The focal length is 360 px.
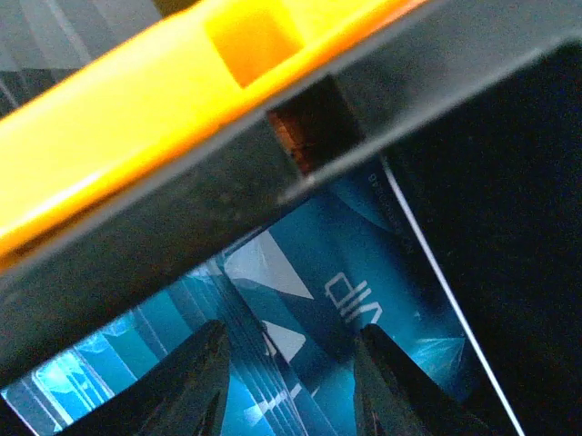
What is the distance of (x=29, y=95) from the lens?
0.326 ft

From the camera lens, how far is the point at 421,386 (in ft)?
0.201

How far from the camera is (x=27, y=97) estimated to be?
3.91 inches

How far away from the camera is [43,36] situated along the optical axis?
0.318ft

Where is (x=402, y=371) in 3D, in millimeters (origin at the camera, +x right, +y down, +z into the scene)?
(21, 29, 66)

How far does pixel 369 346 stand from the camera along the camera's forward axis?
0.268ft

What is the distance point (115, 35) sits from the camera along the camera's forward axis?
3.86 inches

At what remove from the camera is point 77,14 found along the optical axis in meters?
0.096

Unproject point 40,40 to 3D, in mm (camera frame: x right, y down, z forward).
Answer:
(-69, -49, 97)

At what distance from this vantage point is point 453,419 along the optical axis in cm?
5.2

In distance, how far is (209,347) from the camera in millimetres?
78
